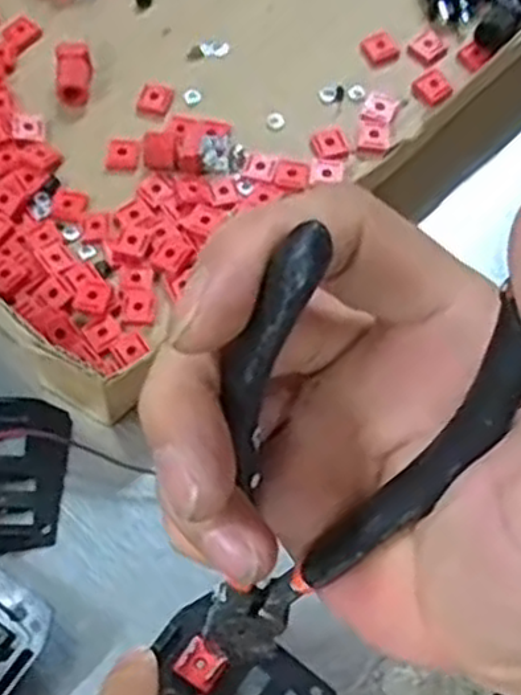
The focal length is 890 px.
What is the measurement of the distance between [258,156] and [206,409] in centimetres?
23.5

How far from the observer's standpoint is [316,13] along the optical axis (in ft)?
1.405

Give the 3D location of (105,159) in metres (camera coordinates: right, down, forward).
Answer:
(-0.065, -0.075, 0.384)

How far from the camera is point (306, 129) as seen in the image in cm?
39.5

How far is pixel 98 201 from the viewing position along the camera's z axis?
373 mm

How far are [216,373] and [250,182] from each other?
0.717ft

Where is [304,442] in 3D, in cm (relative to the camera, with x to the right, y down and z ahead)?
(1.0, 2.3, 20.6)

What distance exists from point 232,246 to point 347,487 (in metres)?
0.079

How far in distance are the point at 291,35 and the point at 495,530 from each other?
31.0 centimetres

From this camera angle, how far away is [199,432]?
164mm

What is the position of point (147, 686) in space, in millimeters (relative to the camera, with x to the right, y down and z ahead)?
(-32, 96, 238)

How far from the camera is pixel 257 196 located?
14.77 inches

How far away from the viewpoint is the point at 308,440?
8.08 inches

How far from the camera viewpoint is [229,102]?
15.93 inches

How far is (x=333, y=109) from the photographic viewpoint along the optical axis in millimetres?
400

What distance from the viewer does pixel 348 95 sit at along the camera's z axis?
403 millimetres
